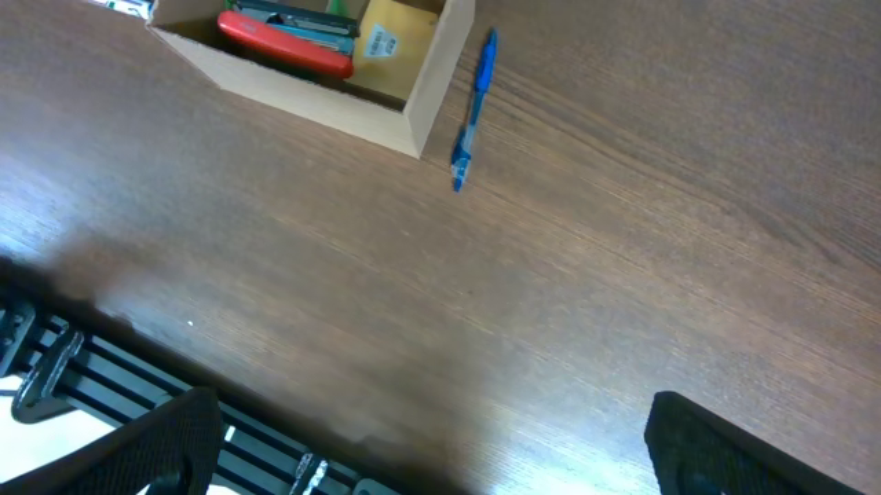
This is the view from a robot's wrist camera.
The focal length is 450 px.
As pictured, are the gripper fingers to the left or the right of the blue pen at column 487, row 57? Left
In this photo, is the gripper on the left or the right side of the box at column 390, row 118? Right
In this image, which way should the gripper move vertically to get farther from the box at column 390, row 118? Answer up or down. Down
